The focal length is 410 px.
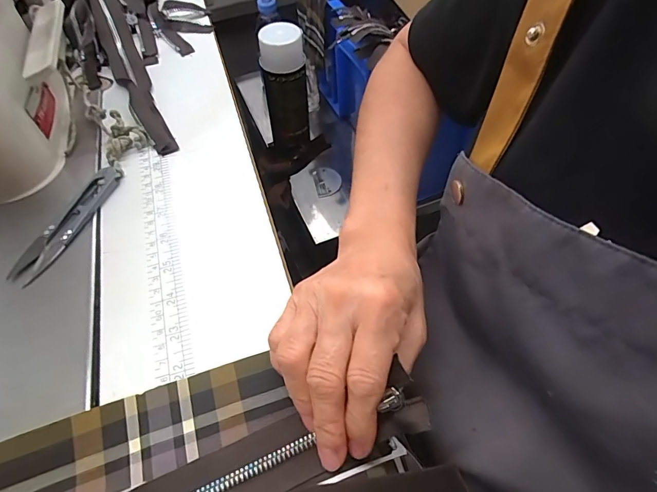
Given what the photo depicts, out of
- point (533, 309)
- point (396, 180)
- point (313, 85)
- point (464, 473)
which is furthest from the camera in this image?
point (313, 85)

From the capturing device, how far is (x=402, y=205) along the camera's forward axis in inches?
10.51

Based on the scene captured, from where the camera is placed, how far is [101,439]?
213mm

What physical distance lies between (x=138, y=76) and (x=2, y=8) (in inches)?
4.21

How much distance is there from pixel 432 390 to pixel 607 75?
195mm

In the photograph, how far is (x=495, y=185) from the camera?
0.667ft

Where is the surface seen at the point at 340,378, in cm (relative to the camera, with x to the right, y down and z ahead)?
(0.6, 6.2, 19.0)

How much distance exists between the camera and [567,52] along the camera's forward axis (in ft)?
0.626

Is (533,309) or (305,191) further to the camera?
(305,191)

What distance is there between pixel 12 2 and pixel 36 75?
0.096 meters

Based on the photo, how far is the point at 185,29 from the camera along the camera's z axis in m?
0.457

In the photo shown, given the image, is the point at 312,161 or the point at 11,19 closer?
the point at 11,19

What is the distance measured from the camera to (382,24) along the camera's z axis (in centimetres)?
53.1

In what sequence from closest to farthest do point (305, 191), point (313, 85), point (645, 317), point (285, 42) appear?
point (645, 317) → point (285, 42) → point (305, 191) → point (313, 85)

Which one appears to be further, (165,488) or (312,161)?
(312,161)

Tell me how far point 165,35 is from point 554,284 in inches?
18.07

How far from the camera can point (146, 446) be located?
8.30 inches

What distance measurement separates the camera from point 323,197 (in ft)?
2.127

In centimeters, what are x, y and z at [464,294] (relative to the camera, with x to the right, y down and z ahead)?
(8.4, 3.0, 25.1)

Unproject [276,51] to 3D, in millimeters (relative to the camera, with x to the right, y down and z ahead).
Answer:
(-70, -265, 556)

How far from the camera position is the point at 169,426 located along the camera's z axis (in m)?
0.217

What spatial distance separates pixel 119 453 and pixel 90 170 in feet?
0.767

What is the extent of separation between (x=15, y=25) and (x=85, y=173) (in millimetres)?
125
